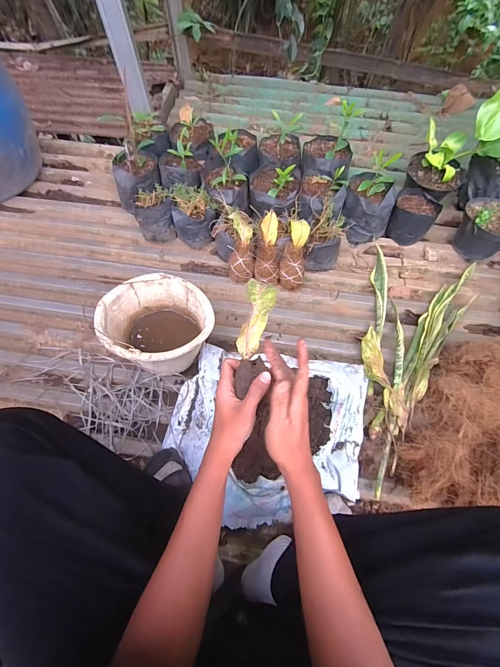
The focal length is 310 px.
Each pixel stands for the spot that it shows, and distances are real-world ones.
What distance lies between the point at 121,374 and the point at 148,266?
14.70 inches

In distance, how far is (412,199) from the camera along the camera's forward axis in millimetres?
951

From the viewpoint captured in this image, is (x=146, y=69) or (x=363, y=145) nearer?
(x=363, y=145)

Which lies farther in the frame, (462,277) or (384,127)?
(384,127)

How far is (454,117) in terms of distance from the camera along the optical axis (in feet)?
4.212

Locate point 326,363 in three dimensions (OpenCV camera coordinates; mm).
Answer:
(190, 74, 764)

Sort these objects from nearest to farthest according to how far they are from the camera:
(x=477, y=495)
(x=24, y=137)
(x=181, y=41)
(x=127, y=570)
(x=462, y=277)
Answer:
(x=127, y=570), (x=477, y=495), (x=462, y=277), (x=24, y=137), (x=181, y=41)

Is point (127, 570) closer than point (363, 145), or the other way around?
point (127, 570)

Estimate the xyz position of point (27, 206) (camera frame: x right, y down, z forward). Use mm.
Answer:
(-777, -444, 1104)

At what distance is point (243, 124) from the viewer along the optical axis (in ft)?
4.193

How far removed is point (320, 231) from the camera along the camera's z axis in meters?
0.900

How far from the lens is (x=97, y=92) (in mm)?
1410

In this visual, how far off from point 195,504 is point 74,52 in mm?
2028

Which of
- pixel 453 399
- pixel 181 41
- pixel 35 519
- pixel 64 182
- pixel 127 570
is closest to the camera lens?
pixel 35 519

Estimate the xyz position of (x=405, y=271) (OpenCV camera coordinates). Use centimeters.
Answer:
(48.6, -19.2, 96.1)

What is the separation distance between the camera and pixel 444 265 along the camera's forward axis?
96.3 centimetres

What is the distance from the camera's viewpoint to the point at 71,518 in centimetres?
36.1

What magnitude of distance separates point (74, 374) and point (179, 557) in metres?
0.590

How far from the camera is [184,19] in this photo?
1.229 metres

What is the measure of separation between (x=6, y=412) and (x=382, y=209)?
0.983 meters

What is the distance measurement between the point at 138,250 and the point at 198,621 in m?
0.934

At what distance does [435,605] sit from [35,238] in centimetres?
128.9

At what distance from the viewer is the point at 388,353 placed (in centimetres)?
82.5
